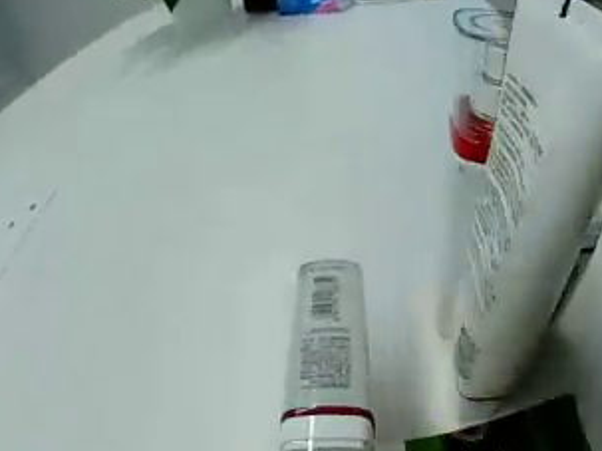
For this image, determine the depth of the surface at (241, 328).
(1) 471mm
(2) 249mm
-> 2
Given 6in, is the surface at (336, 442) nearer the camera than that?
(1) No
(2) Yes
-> 2
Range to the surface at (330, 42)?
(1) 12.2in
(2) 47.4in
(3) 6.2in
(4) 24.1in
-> 4
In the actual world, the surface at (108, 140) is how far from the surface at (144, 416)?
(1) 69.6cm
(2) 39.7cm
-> 2
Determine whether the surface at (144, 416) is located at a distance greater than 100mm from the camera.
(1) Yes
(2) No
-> 1
